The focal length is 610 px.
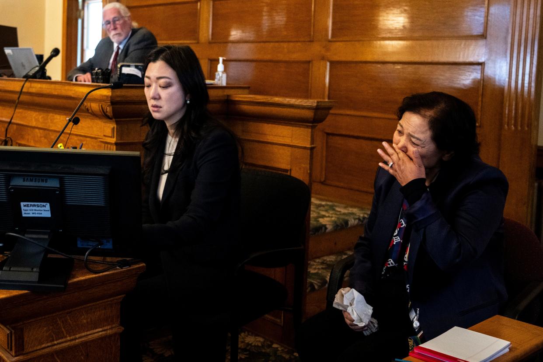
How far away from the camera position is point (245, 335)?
2914mm

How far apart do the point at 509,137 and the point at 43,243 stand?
251 centimetres

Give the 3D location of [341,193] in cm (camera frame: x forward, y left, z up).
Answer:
(398, -46, -8)

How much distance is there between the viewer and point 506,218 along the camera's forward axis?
2016 millimetres

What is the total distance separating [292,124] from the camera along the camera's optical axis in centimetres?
263

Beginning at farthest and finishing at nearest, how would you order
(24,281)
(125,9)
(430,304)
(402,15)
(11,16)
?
(11,16) → (125,9) → (402,15) → (430,304) → (24,281)

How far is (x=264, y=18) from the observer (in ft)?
14.3

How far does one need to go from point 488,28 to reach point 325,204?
1377 millimetres

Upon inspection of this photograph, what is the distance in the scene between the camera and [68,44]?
676 cm

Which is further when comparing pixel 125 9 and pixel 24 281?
pixel 125 9

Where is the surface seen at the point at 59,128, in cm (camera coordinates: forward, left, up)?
(301, 104, 26)

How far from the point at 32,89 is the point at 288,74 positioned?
1.76 meters

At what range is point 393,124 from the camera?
365 cm

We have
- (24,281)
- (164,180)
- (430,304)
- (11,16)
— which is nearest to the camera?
(24,281)

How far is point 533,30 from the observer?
9.98 ft

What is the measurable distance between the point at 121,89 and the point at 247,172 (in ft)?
2.05

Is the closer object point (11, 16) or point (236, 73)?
point (236, 73)

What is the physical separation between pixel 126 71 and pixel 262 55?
63.1 inches

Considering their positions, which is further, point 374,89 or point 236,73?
point 236,73

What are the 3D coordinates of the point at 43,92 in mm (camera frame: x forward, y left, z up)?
(2990, 1114, 430)

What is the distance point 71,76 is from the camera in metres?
4.44

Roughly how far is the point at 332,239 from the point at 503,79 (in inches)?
48.1

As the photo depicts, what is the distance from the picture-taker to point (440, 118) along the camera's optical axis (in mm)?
1835
